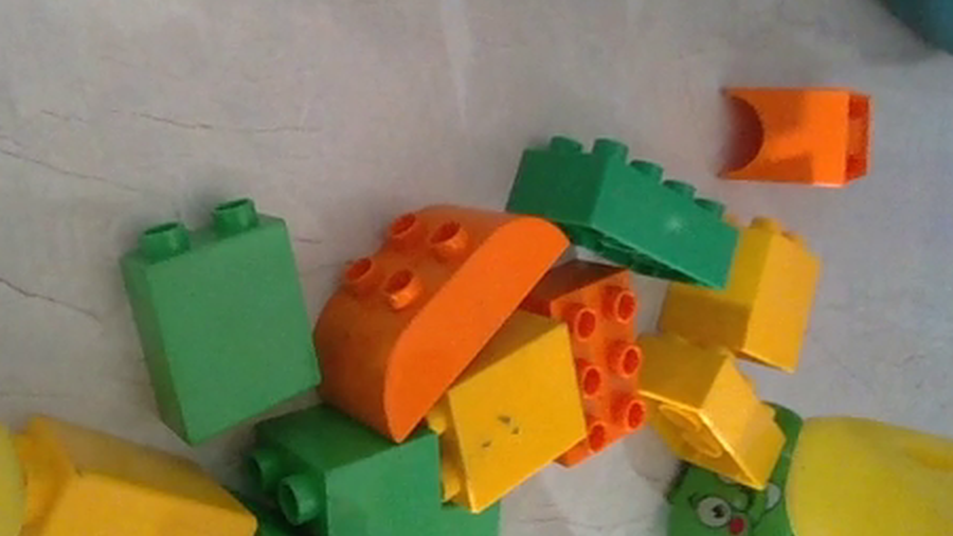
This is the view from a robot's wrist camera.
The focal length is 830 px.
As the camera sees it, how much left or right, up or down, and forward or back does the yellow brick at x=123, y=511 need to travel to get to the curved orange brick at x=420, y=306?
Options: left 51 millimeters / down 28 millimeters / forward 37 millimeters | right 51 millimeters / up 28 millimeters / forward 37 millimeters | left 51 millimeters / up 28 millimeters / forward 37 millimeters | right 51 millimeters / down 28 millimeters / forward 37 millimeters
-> right 51 millimeters / up 28 millimeters / forward 37 millimeters
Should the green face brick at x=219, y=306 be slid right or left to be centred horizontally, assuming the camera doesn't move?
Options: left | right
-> right
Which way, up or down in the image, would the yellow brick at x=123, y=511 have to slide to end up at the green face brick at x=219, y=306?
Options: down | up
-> up
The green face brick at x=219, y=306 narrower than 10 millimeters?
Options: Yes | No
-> No
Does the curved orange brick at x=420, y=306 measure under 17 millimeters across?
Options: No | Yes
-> No
